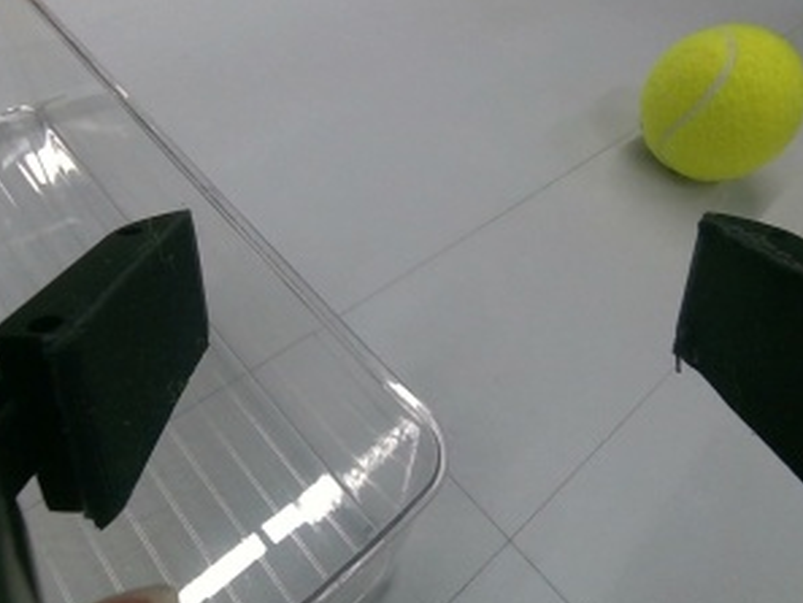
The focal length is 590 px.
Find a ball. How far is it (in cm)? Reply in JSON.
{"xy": [725, 101], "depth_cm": 23.6}
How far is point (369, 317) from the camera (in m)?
0.208
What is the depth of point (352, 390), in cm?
19.0
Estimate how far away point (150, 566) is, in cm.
15.0
